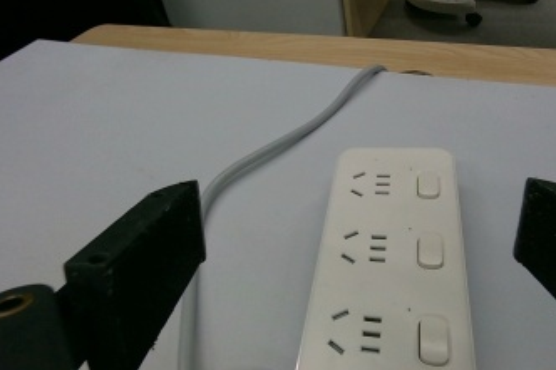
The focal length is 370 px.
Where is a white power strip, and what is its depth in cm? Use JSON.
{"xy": [389, 317], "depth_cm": 15.5}
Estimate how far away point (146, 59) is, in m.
0.43
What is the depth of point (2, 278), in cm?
23.6
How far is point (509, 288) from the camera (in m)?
0.18
